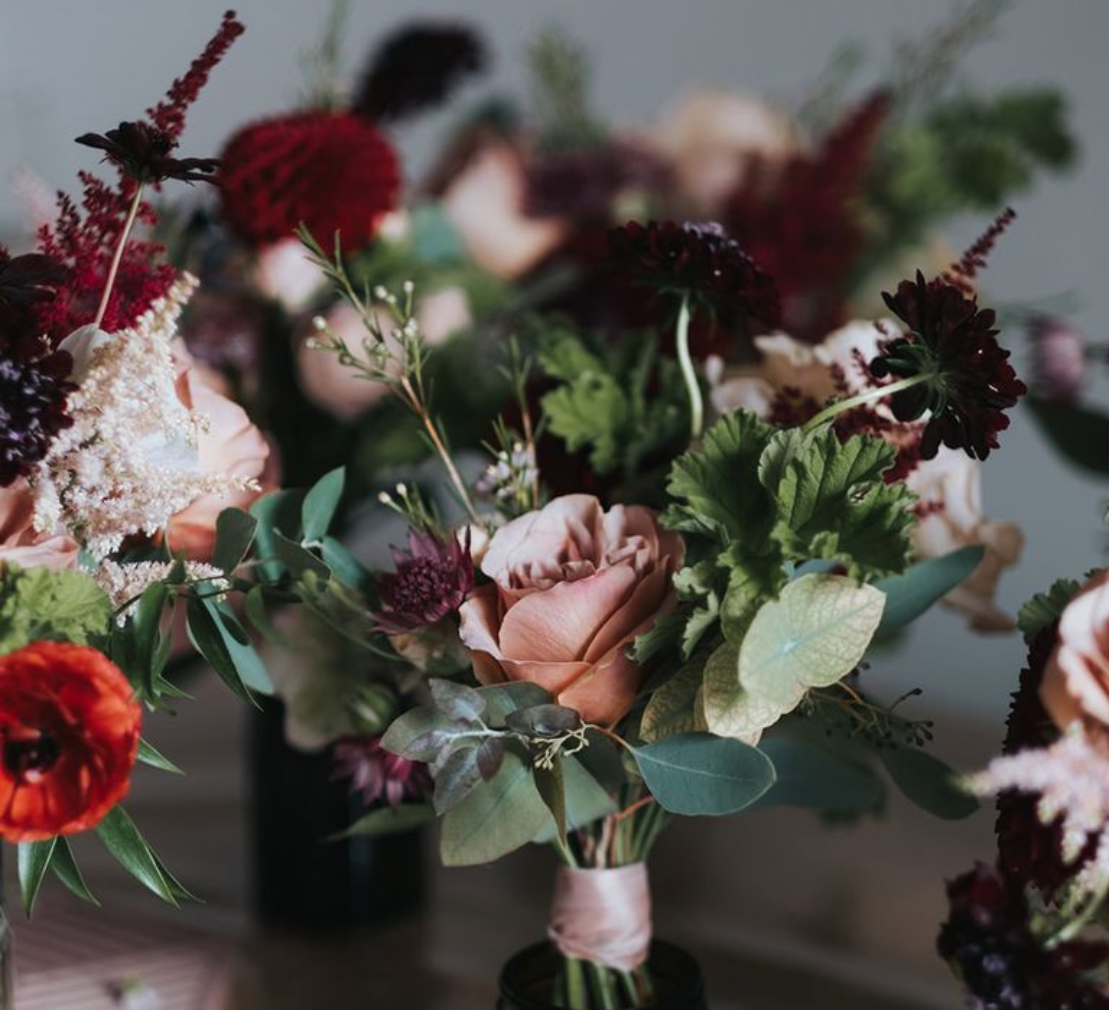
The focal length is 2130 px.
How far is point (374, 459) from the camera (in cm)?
96.7
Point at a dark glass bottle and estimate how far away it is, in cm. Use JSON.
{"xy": [308, 852], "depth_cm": 98.9}
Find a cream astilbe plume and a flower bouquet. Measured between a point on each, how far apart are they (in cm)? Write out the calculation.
Cream astilbe plume: at (126, 436), depth ≈ 65.2 cm
Flower bouquet: at (660, 595), depth ≈ 68.8 cm
Difference in the image plane ≈ 17.3 cm
Depth difference = 68.8 - 65.2 = 3.6 cm
Straight-line distance = √(difference in the image plane² + depth difference²) = √(17.3² + 3.6²) = 17.7 cm
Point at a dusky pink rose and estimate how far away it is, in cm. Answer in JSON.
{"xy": [572, 602], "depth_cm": 67.2}
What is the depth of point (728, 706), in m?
0.658
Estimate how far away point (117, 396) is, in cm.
64.8
